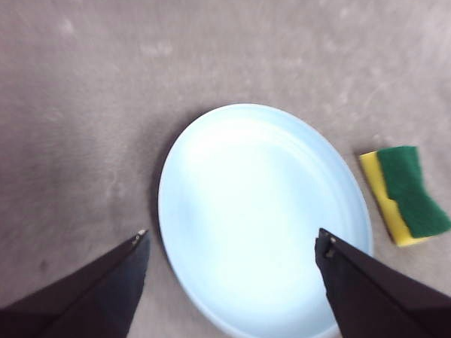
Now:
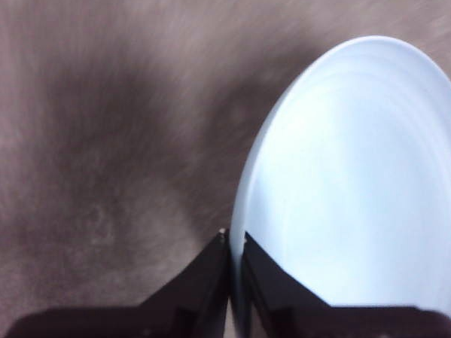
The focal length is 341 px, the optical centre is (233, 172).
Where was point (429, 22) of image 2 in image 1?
[333, 93]
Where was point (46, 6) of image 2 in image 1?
[85, 42]
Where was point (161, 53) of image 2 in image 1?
[161, 83]
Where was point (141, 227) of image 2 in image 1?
[141, 193]
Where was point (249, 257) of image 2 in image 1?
on the gripper
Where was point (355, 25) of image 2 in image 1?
[286, 88]
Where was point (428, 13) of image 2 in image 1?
[332, 87]
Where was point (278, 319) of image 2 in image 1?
on the gripper
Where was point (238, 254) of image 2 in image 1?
on the gripper
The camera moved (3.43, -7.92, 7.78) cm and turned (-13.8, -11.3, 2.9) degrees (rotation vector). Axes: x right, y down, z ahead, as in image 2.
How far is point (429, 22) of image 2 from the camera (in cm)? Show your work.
Match in image 1: (333, 93)
Lens distortion: small
With the camera's turn undone = (333, 93) rotated by (13.8, 11.3, -2.9) degrees = (419, -21)
Parallax in y = -21 - 22 = -43 px
Pixels from centre = -21 - 172 = -193 px
Depth = (focal length · move down - pixels from centre · move ahead) / parallax = (341 · (-7.92) - (-193) · 7.78) / (-43) = (-2700.72 - (-1501.54)) / (-43) = -1199.18 / (-43) = 27.9 cm
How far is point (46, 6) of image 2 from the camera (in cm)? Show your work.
Match in image 1: (85, 42)
Lens distortion: small
With the camera's turn undone = (85, 42) rotated by (13.8, 11.3, -2.9) degrees = (138, -43)
Parallax in x = 138 - 46 = 92 px
Pixels from centre = 138 - 233 = -95 px
Depth = (focal length · move right - pixels from centre · move ahead) / parallax = (341 · 3.43 - (-95) · 7.78) / 92 = (1169.63 - (-739.1)) / 92 = 1908.73 / 92 = 20.7 cm
